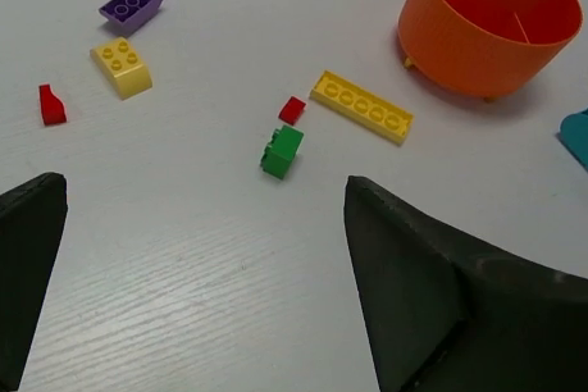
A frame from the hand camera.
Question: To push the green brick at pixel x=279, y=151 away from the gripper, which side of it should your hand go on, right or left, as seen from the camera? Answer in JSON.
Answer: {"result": "left"}

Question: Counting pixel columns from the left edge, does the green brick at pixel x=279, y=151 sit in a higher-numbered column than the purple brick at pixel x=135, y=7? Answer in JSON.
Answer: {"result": "yes"}

